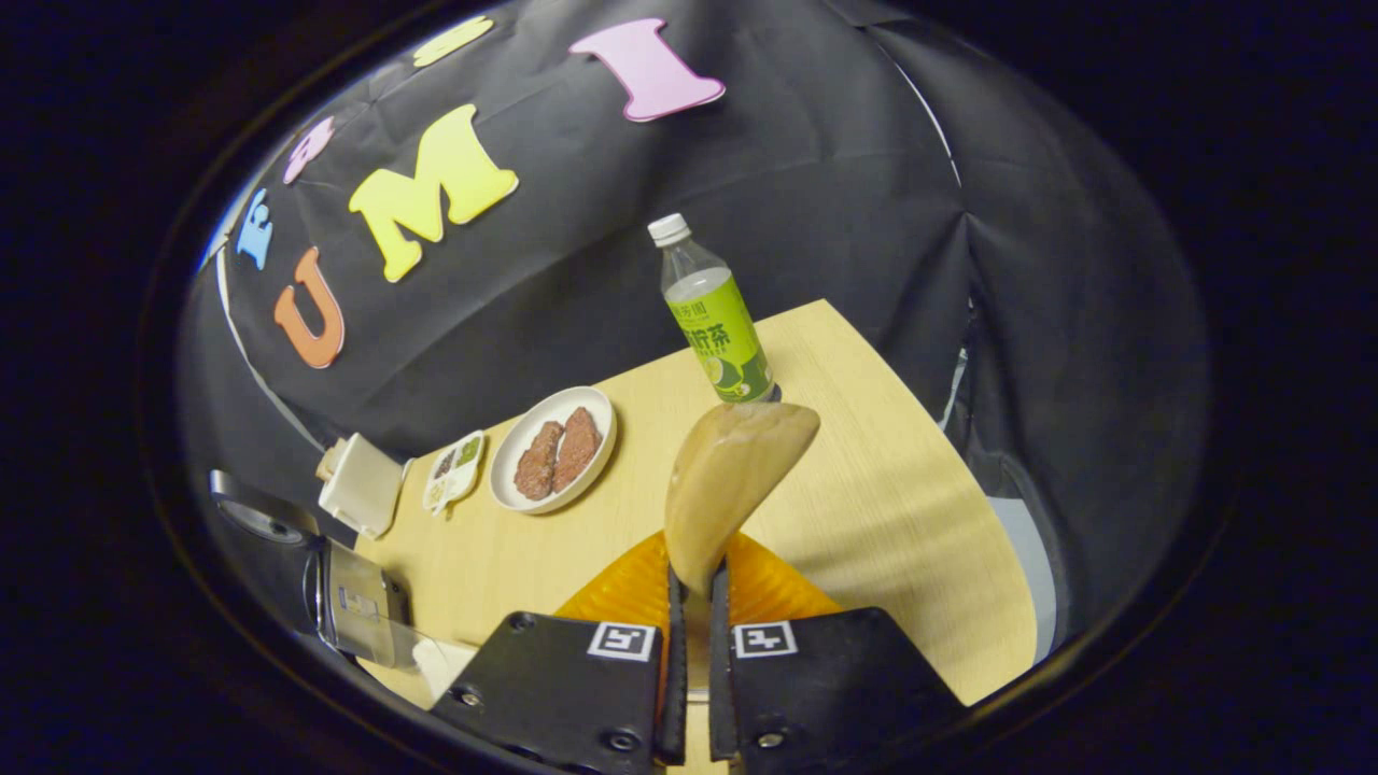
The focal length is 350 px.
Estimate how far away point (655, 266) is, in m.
0.548
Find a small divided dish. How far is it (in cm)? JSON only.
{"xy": [453, 474], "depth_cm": 48.6}
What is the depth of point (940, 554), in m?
0.160
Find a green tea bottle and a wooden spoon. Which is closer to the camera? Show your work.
Green tea bottle: pixel (713, 323), depth ≈ 26.9 cm
Wooden spoon: pixel (728, 484), depth ≈ 8.6 cm
Depths: 8.6 < 26.9
Answer: wooden spoon
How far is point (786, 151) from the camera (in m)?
0.410
